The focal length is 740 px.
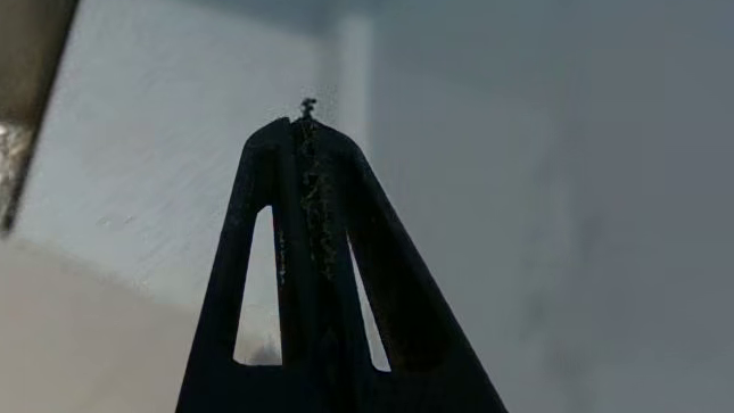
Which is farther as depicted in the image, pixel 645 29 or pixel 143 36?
pixel 143 36

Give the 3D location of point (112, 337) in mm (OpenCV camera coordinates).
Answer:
(-124, 64, 344)

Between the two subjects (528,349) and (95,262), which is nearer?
(528,349)

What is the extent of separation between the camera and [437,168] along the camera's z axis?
321mm

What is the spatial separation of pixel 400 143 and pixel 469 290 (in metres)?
0.108

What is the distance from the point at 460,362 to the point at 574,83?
181mm

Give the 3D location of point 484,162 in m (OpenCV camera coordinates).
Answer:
(0.043, -0.017, 0.287)

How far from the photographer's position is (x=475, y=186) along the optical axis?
11.42 inches

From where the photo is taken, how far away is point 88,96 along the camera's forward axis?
39.8cm

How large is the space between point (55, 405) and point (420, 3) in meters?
0.265

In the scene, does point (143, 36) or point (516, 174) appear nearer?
point (516, 174)

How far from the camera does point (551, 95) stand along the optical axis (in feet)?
0.842

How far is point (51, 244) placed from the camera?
35.3 cm

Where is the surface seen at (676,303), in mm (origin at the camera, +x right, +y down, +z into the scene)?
(72, 23, 190)

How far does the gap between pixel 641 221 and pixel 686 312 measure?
0.095 feet

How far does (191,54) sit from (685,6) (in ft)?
0.992

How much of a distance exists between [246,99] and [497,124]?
0.201 m

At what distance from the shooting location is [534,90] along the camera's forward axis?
10.53 inches

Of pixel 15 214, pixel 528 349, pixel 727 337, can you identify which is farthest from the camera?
pixel 15 214

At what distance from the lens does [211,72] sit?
1.444 ft

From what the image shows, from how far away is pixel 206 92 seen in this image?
0.432 meters

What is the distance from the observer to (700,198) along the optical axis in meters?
0.191

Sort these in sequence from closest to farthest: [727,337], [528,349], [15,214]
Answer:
1. [727,337]
2. [528,349]
3. [15,214]
